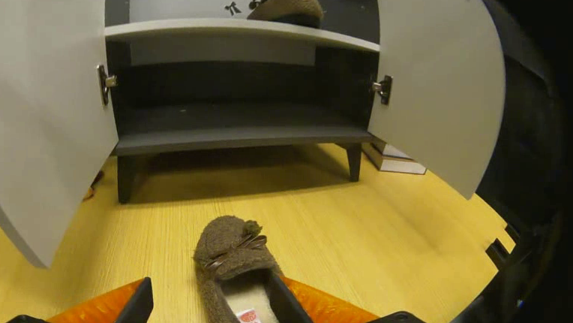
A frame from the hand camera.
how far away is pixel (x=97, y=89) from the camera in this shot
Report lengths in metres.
~0.197 m.
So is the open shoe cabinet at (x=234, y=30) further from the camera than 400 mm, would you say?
No.
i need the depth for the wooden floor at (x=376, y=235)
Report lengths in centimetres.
~33.7 cm.
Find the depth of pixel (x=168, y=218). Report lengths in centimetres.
~30.5 cm.
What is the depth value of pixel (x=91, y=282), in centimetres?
~17.4 cm.
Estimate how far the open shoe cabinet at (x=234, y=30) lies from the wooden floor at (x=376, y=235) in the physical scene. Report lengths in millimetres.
~398 mm.
